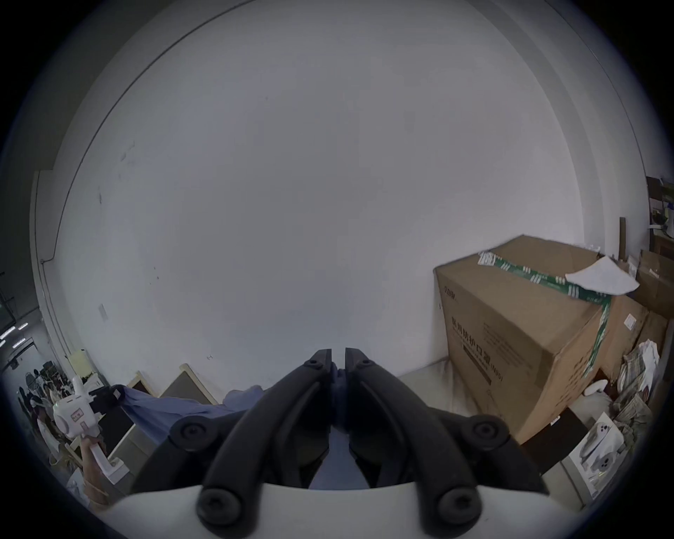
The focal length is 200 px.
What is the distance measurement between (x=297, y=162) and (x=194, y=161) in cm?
52.0

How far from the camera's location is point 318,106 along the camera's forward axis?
62.7 centimetres

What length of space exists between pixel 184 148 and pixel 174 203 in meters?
0.278

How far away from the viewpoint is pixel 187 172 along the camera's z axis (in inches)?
27.21

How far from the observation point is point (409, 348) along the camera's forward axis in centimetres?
87.1

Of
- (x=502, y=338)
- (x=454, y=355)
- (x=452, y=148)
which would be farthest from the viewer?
(x=454, y=355)

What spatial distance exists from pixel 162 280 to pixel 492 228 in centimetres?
169.6

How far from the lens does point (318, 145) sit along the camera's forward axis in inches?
26.43

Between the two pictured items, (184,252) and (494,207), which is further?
(184,252)

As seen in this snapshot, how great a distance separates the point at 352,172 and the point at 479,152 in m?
0.600

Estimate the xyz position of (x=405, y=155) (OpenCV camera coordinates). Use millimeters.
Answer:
(269, -446, 669)

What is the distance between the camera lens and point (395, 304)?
819mm

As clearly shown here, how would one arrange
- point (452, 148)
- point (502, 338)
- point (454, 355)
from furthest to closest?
point (454, 355) → point (452, 148) → point (502, 338)

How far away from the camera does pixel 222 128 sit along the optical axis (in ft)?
2.118

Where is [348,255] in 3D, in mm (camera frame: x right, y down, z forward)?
(43, -55, 774)

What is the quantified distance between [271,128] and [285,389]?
2.924 ft

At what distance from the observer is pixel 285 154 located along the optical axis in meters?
0.682

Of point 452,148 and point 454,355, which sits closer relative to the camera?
point 452,148

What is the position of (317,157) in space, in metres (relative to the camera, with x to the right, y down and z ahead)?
(-0.076, -0.432, 0.683)

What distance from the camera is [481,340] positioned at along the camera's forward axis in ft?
1.596

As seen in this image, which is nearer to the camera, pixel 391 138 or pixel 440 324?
pixel 391 138

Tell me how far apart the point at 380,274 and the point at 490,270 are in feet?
1.410

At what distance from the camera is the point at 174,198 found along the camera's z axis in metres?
0.720
